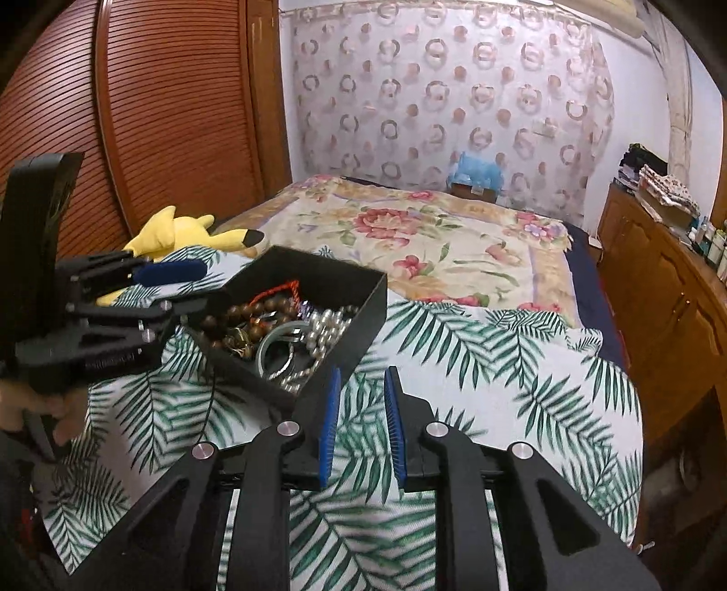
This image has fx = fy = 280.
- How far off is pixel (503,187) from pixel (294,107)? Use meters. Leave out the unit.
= 1.730
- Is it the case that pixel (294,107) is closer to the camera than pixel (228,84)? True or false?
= false
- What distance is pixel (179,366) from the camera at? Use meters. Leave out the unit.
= 0.234
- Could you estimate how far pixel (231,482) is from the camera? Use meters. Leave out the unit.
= 0.062
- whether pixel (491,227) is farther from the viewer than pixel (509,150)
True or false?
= false
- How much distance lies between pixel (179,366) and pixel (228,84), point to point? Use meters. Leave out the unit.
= 1.249
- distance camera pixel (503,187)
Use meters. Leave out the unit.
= 1.631
